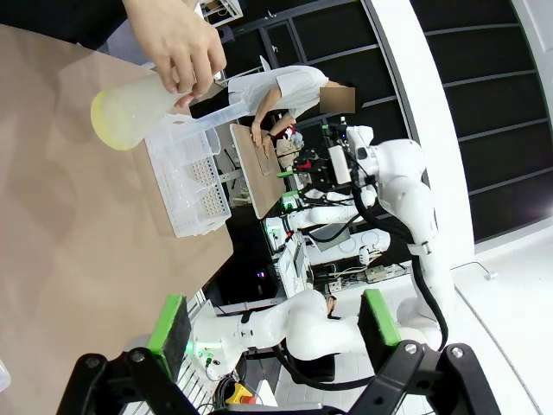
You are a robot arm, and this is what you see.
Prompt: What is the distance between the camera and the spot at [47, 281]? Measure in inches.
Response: 13.2 in from the camera.

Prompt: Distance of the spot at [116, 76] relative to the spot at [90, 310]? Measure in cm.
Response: I'd say 49.9 cm.

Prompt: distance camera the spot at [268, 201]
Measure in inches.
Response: Close to 85.1 in.

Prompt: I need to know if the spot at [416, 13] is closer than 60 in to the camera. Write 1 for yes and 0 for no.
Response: 0

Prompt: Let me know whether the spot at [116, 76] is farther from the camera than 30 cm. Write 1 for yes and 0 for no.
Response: 1

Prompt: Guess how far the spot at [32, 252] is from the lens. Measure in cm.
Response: Close to 32.3 cm.

